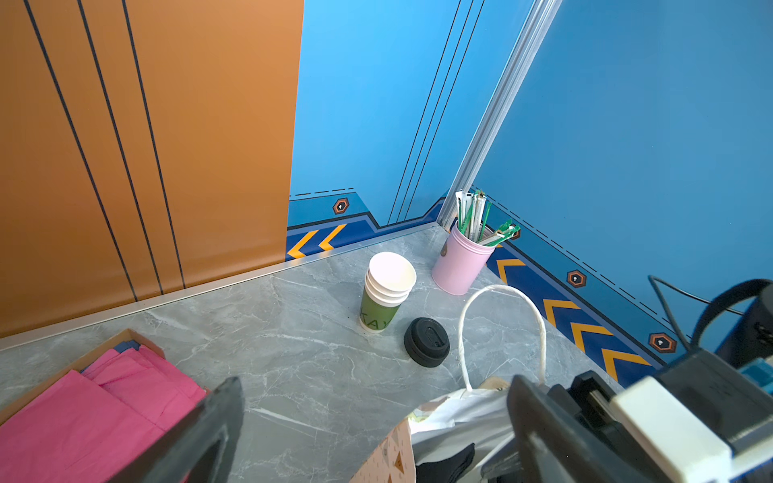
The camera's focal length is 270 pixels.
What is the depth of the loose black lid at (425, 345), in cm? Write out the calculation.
Physical size ≈ 8.7 cm
Edge pixels: (415, 361), (439, 323)
Size in pixels = sqrt((439 - 415)^2 + (361 - 323)^2) = 45 px
Distance = focal length * physical size / size in pixels = 270 * 8.7 / 45 = 52.2 cm
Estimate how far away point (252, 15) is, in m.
0.359
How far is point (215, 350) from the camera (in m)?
0.444
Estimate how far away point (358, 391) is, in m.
0.460
